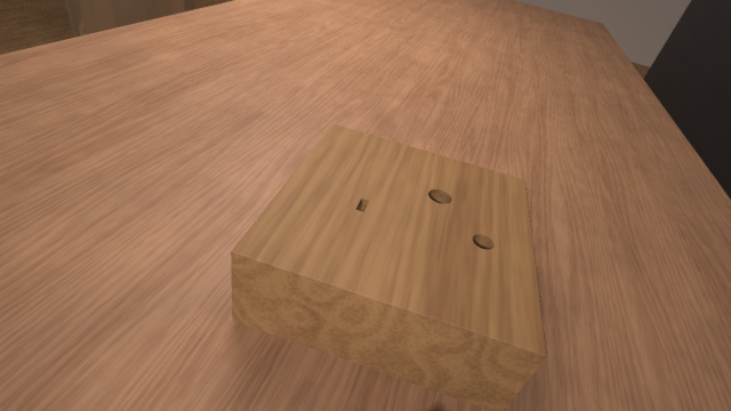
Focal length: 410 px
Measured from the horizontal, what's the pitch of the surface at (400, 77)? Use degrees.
0°
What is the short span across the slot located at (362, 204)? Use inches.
0.2 inches
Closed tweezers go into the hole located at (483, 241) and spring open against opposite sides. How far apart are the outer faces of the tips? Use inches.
0.5 inches
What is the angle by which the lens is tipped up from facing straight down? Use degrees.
53°
